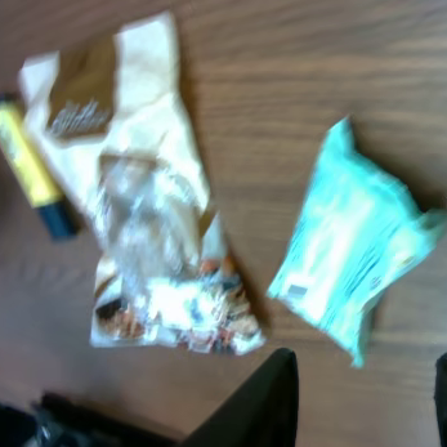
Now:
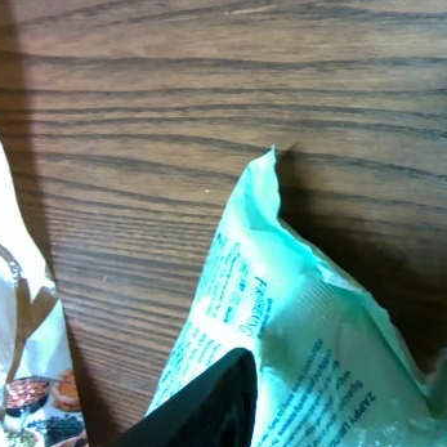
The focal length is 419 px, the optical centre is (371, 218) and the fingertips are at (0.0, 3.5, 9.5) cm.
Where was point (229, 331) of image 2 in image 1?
[328, 213]
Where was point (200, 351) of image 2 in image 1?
[312, 225]
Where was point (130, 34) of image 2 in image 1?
[257, 63]
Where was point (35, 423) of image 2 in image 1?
[214, 283]
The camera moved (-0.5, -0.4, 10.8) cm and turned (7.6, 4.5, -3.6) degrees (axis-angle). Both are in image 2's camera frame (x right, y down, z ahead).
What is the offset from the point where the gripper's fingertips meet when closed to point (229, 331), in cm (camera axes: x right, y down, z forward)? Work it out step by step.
In image 1: (328, 213)
Lens distortion: small
Without the rotation = (328, 213) rotated by (-7.6, -4.5, 3.6) degrees = (293, 265)
Disparity in y = 265 − 331 = -66 px
Pixels from centre = 265 − 218 = 47 px
Depth = (focal length × move down − pixels from centre × move ahead) ÷ disparity = (419 × (-0.4) − 47 × 10.8) ÷ (-66) = (-167.6 − 507.6) ÷ (-66) = -675.2 ÷ (-66) = 10.2 cm
Right of the camera = (x − centre x) × depth ÷ focal length = (229 − 371) × 10.2 ÷ 419 = -3.5 cm
Down from the camera = (y − centre y) × depth ÷ focal length = (331 − 218) × 10.2 ÷ 419 = 2.8 cm
From the fingertips = (right, down, depth) − fingertips = (-3.5, 2.8, 10.2) − (0.0, 3.5, 9.5) = (-3.5, -0.7, 0.7) cm
Between the fingers? maybe
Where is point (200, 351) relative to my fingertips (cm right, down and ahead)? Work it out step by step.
In image 1: (312, 225)
Lens distortion: small
Without the rotation = (312, 225) rotated by (-7.6, -4.5, 3.6) degrees = (275, 277)
Disparity in x = 275 − 200 = 75 px
Pixels from centre = 275 − 371 = -96 px
Depth = (focal length × move right − pixels from centre × move ahead) ÷ disparity = (419 × (-0.5) − (-96) × 10.8) ÷ 75 = (-209.5 − (-1036.8)) ÷ 75 = 827.3 ÷ 75 = 11.0 cm
Right of the camera = (x − centre x) × depth ÷ focal length = (200 − 371) × 11.0 ÷ 419 = -4.5 cm
Down from the camera = (y − centre y) × depth ÷ focal length = (351 − 218) × 11.0 ÷ 419 = 3.5 cm
From the fingertips = (right, down, depth) − fingertips = (-4.5, 3.5, 11.0) − (0.0, 3.5, 9.5) = (-4.5, 0.0, 1.5) cm
Between the fingers? maybe
